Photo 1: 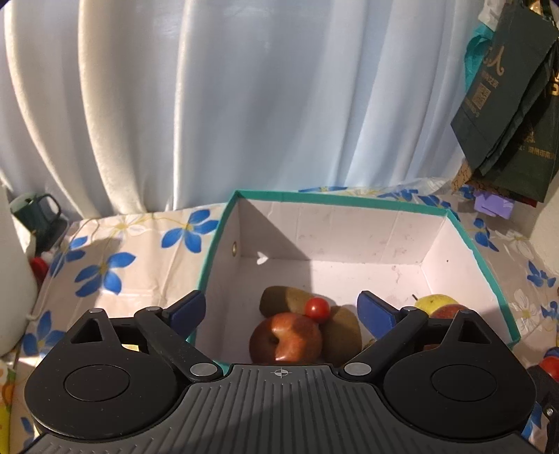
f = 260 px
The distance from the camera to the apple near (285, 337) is 21.6 centimeters.
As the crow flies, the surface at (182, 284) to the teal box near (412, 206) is 31.3 centimeters.
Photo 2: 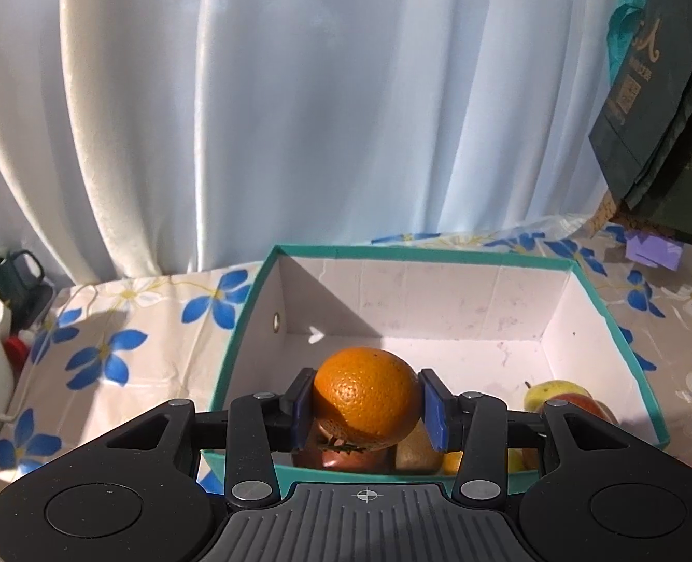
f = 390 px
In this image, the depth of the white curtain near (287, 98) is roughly 39.0 centimeters.
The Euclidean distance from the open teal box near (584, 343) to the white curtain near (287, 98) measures 39.0 centimeters.
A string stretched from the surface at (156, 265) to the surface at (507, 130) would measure 50.4 centimeters.
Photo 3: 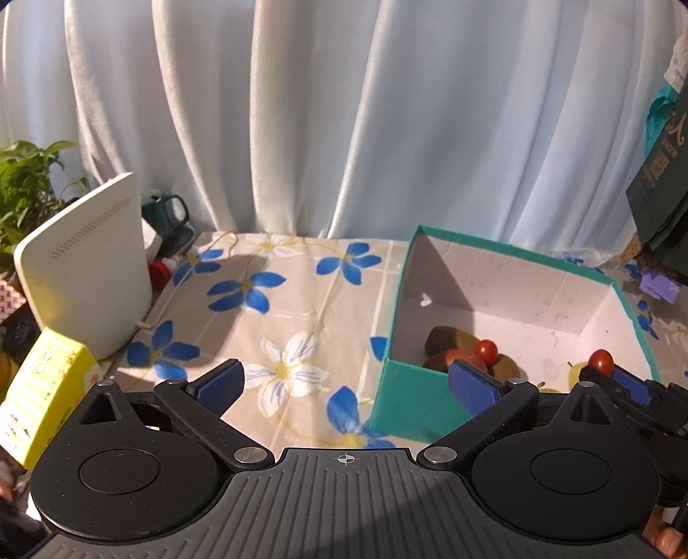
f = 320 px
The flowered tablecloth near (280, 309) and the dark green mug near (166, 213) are 27.4 centimeters apart.
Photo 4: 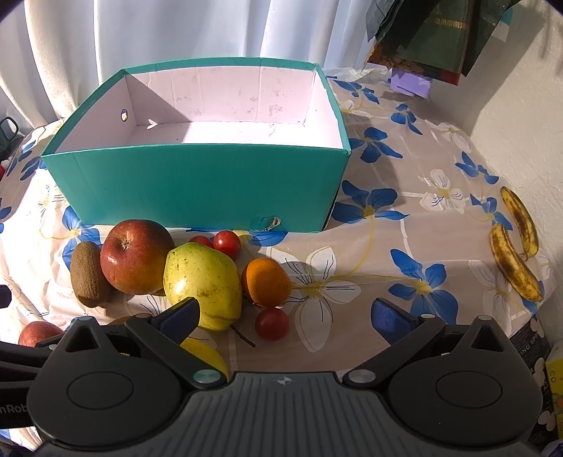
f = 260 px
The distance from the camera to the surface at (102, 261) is 18.1 centimeters.
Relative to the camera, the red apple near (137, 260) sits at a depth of 17.8 centimeters.
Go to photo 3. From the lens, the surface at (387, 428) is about 26.2 centimeters away.
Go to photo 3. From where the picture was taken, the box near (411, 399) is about 22.4 centimeters away.
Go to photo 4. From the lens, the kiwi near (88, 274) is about 18.1 centimeters away.
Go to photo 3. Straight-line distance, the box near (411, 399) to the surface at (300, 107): 37.6 centimeters.
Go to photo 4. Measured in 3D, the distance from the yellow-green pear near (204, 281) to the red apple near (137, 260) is 5.9 centimeters.
